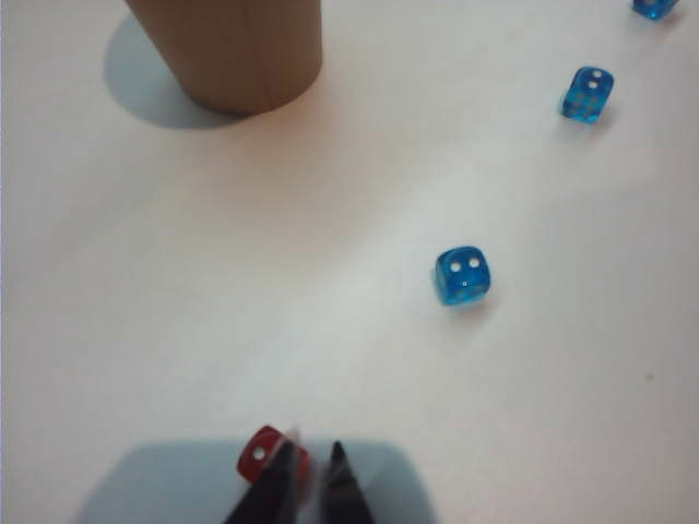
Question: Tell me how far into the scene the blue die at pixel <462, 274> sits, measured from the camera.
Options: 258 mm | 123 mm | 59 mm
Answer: 123 mm

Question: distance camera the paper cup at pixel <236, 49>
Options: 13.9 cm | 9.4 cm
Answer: 13.9 cm

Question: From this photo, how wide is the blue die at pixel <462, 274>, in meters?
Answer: 0.014 m

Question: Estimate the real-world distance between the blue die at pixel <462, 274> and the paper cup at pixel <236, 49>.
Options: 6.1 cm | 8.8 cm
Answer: 8.8 cm

